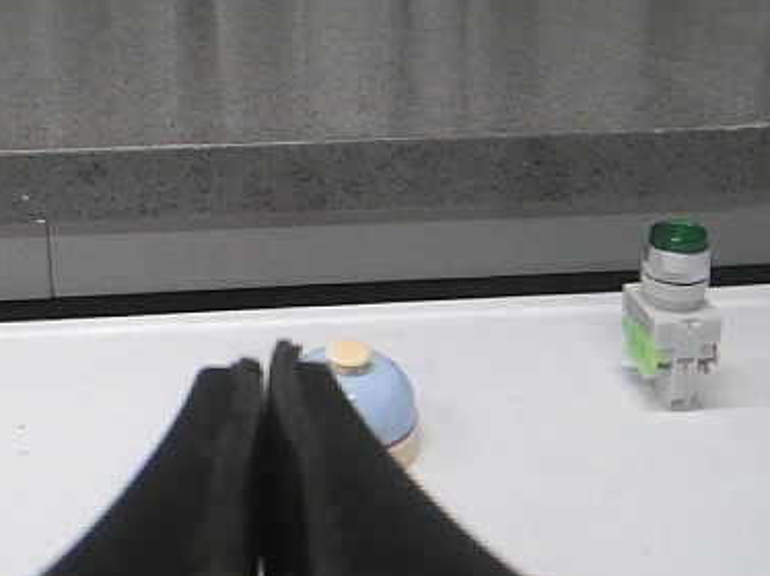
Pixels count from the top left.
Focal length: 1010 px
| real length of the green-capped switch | 8.5 cm |
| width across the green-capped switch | 4.1 cm |
